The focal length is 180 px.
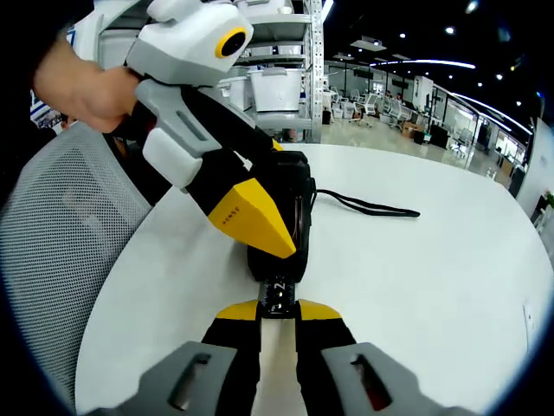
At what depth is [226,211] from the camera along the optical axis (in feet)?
0.266

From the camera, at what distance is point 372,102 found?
3.456 meters

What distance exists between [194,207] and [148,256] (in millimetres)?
90

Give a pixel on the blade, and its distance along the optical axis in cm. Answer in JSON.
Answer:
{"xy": [280, 292], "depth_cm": 11.6}

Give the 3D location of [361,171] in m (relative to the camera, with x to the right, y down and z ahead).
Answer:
(0.139, -0.074, 0.287)

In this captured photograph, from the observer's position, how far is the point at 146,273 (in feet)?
0.474

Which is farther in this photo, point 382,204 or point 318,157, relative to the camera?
point 318,157

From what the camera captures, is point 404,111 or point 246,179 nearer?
point 246,179

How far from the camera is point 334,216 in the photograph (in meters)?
0.201

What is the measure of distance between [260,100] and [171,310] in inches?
41.19

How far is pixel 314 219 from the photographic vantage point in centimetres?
19.8

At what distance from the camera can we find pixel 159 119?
0.221 feet

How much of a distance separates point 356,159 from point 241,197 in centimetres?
31.1

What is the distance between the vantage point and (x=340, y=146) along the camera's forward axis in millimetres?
374

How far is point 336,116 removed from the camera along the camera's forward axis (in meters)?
3.610

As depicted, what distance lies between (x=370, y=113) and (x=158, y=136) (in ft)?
16.057

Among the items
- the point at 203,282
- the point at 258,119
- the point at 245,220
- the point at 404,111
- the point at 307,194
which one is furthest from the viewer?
the point at 404,111

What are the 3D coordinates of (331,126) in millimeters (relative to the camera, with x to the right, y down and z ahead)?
(1054, -1780, 3321)
